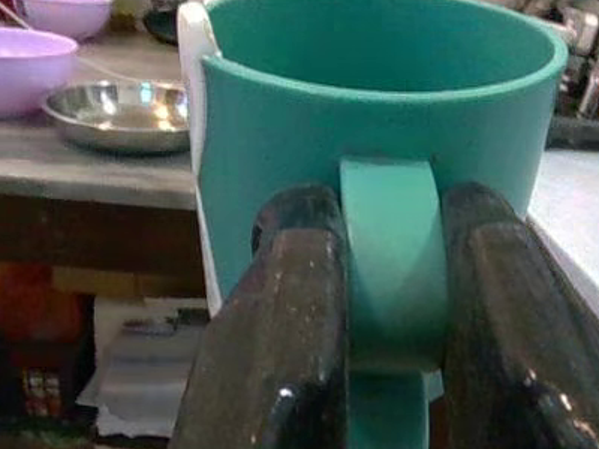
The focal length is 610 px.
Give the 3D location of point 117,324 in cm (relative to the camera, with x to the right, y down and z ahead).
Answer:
(-30.6, 16.8, 105.8)

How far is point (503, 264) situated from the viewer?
0.070 meters

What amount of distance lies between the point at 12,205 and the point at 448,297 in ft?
1.515

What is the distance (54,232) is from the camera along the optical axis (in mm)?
490

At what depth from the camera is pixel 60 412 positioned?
1.187m

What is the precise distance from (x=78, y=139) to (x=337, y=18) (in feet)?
1.315

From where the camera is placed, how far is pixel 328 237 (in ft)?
0.253

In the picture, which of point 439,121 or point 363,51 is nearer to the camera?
point 439,121

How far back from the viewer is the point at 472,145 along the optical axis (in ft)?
0.308

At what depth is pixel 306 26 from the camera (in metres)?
0.154

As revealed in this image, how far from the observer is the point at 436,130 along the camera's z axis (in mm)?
90

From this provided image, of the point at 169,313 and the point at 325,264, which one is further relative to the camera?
the point at 169,313

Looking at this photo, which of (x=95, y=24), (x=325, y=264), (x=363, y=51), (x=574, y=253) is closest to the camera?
(x=325, y=264)

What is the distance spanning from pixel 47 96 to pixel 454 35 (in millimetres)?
478

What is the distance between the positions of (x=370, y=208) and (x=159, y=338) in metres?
0.974

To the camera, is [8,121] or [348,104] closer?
[348,104]

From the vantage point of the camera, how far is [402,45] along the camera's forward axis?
0.159 m

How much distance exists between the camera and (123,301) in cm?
104.8

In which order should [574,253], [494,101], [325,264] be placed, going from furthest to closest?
1. [574,253]
2. [494,101]
3. [325,264]

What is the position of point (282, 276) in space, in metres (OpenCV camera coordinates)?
(-0.002, 0.006, 0.070)

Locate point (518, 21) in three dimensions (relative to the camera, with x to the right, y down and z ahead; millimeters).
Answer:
(50, -46, 134)
